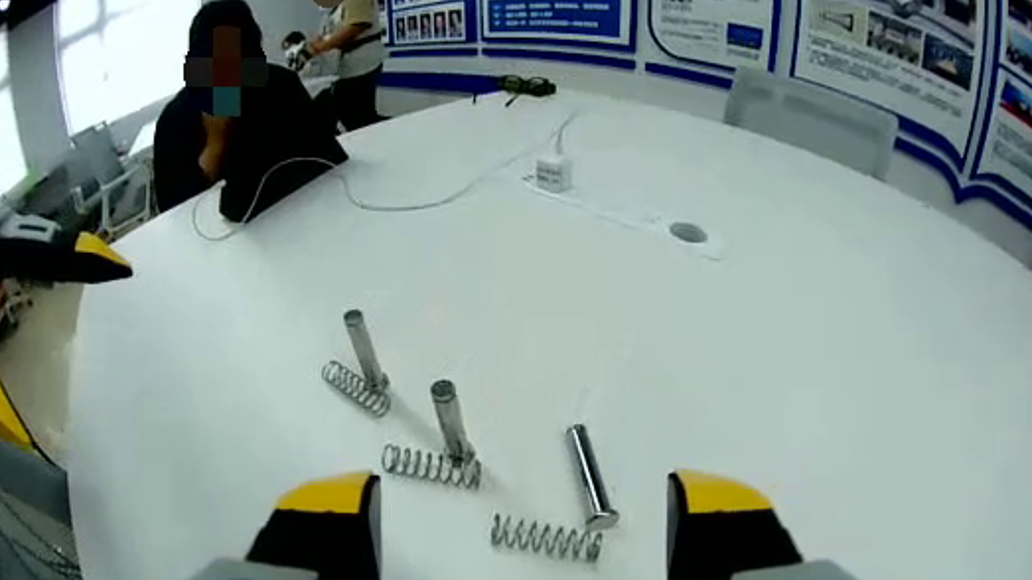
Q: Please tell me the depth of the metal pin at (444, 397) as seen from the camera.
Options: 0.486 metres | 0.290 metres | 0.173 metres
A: 0.173 metres
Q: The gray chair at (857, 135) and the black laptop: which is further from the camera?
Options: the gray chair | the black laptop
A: the gray chair
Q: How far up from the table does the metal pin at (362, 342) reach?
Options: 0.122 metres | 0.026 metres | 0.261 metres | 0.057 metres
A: 0.057 metres
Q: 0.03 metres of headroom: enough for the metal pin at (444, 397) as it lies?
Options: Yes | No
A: No
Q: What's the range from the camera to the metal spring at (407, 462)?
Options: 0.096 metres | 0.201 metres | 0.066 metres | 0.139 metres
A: 0.201 metres
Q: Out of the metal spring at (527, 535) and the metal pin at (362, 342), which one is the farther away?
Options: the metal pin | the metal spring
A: the metal pin
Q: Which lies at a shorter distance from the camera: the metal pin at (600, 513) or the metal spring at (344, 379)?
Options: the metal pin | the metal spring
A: the metal pin
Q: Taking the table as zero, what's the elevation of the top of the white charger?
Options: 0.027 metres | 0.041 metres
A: 0.041 metres
